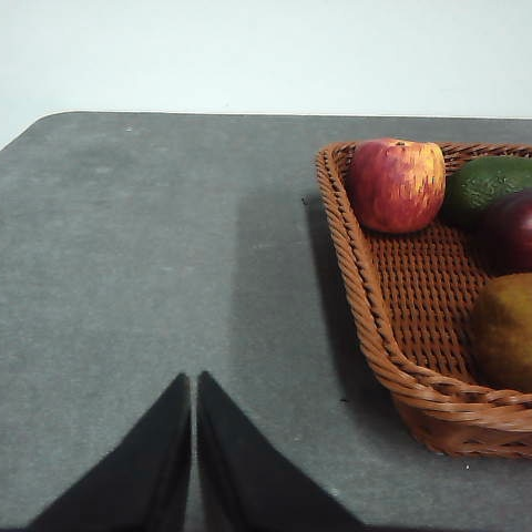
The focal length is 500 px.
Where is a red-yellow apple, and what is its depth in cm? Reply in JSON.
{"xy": [397, 176], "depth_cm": 35.6}
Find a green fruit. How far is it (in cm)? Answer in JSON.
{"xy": [486, 180], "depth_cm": 36.9}
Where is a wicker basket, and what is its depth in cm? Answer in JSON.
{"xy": [413, 285], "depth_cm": 33.8}
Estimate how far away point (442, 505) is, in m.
0.218
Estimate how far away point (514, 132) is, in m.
0.628
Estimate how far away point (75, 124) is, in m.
0.671
